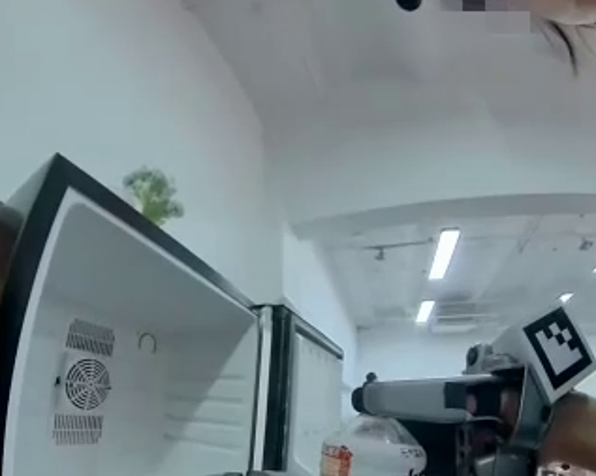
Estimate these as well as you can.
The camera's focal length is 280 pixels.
Question: Could you figure out which of the spot at (x=239, y=407) and the spot at (x=399, y=236) is farther away?
1) the spot at (x=239, y=407)
2) the spot at (x=399, y=236)
Answer: 2

Question: Which one is closer to the lens, the spot at (x=49, y=175) or the spot at (x=345, y=83), in this image?
1) the spot at (x=345, y=83)
2) the spot at (x=49, y=175)
Answer: 2

Question: What depth does the camera see the spot at (x=222, y=236) at?
1) 556.9 centimetres
2) 139.7 centimetres
3) 221.6 centimetres
4) 351.3 centimetres
Answer: 2

Question: The spot at (x=345, y=446) is how far from the camera?
1) 8.2 centimetres
2) 36.5 centimetres
3) 17.3 centimetres
Answer: 3

Question: distance from camera to the spot at (x=128, y=134)?
1) 91.8 centimetres
2) 179.1 centimetres
Answer: 1

Question: Straight-line distance, the spot at (x=345, y=83) to the spot at (x=345, y=446)?
1) 155.4 centimetres
2) 259.2 centimetres
Answer: 2

Question: how far is the spot at (x=222, y=236) from the spot at (x=399, y=236) in real life
1) 117.7 centimetres
2) 255.4 centimetres
Answer: 2

